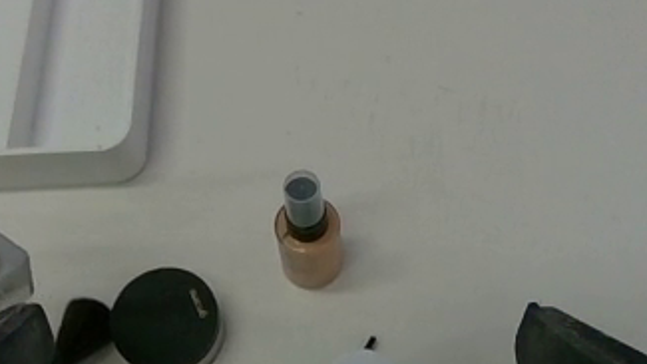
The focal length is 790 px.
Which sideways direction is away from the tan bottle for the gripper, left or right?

left

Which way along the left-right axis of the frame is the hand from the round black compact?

right

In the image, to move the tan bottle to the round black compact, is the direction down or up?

down

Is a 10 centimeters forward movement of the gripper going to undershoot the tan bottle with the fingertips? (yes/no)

yes

